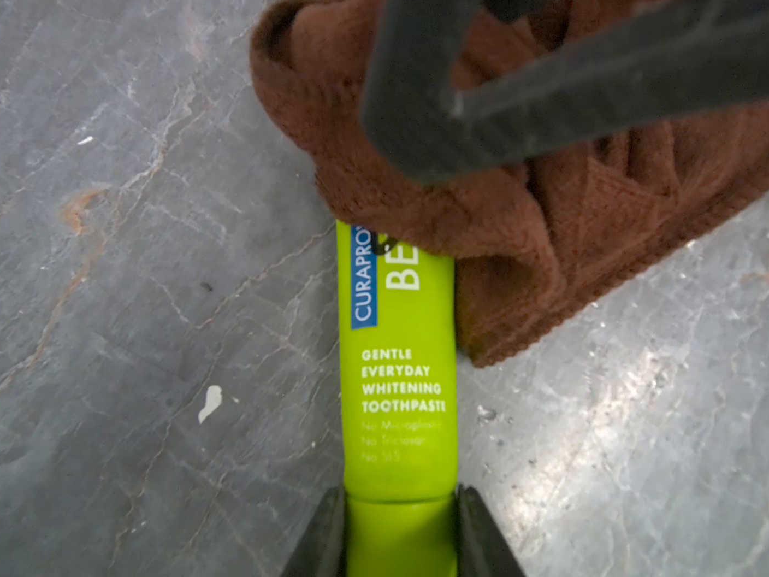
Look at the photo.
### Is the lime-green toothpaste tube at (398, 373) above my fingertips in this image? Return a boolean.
true

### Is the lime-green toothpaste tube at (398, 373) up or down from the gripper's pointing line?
up

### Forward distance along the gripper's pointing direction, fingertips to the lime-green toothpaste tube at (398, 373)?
1.0 cm

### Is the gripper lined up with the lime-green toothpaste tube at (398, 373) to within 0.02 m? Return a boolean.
false

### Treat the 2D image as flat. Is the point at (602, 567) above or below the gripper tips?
below

